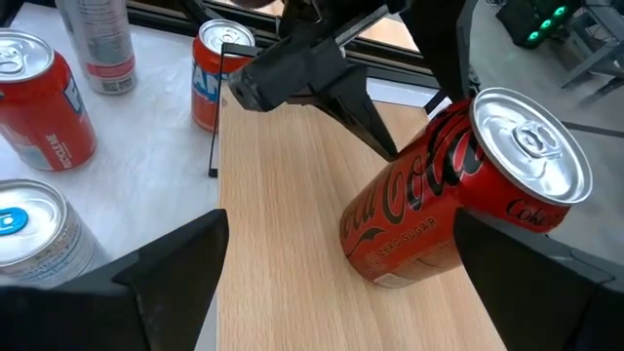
gripper has to go left to reach the red can near (428, 211)?
[A] No
[B] Yes
A
What is the remaining forward travel for the fingers to reach the red can near (428, 211)?
[A] 5.9cm
[B] 3.5cm
[C] 2.1cm
B
